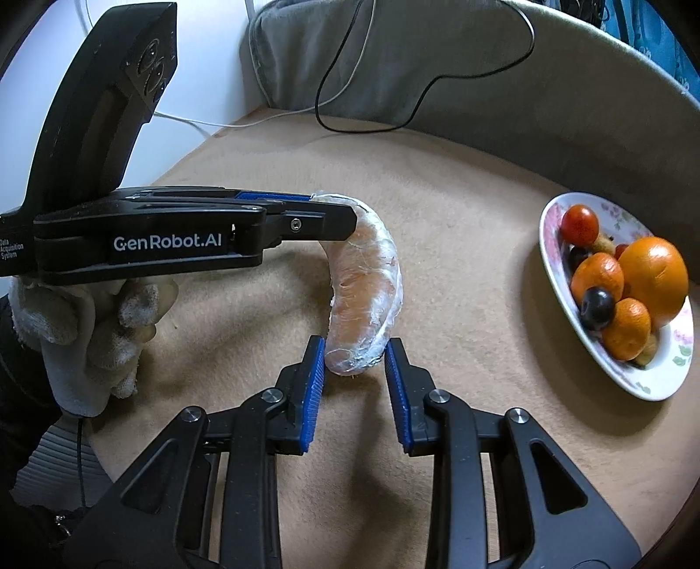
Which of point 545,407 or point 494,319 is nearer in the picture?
point 545,407

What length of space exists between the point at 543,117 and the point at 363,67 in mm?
218

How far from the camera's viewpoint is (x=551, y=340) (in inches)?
4.98

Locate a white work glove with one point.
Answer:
(83, 324)

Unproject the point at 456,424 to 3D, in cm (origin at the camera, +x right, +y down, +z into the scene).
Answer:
(2.8, 4.1, 6.2)

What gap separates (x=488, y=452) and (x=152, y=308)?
137 millimetres

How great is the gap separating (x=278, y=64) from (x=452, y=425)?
461 mm

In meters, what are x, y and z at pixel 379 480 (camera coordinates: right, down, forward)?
(0.012, 0.092, 0.096)

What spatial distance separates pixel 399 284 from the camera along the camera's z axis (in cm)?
12.5

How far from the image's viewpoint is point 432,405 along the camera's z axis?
0.07 m

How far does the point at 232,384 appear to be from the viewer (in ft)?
0.42

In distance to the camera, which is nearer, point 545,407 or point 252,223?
point 252,223

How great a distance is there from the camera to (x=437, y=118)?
0.26 metres

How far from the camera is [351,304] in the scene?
11.9cm

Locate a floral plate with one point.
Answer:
(652, 385)

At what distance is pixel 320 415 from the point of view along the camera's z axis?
0.387 ft

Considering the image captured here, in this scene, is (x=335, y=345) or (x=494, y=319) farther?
(x=494, y=319)

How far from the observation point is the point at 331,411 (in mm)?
119

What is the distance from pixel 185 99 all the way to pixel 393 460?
1.539 feet
